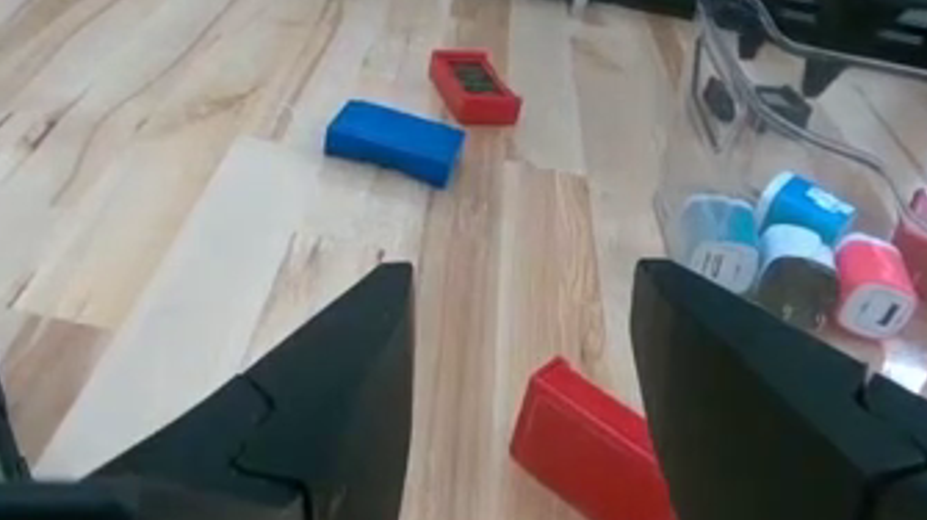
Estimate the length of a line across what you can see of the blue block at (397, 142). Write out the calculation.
Real size ≈ 6.2 cm
Edges: (333, 123), (455, 159)
Size in the image = √((455 − 333)² + (159 − 123)²) = 127 px
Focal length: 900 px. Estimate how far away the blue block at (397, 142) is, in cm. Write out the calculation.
Depth = focal length × real size / size in the image = 900 × 6.2 / 127 = 43.9 cm
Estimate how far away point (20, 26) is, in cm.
50.1
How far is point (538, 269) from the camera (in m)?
0.389
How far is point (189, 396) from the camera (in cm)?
29.0
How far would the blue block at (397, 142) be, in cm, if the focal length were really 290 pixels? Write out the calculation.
Depth = focal length × real size / size in the image = 290 × 6.2 / 127 = 14.2 cm
